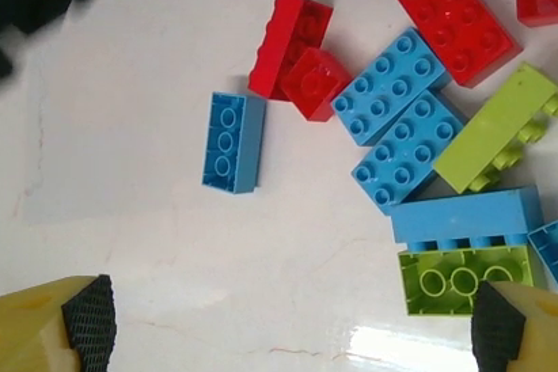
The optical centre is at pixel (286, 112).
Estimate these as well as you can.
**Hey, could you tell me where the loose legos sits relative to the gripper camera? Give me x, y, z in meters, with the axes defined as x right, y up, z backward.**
[0.070, -0.007, -0.269]

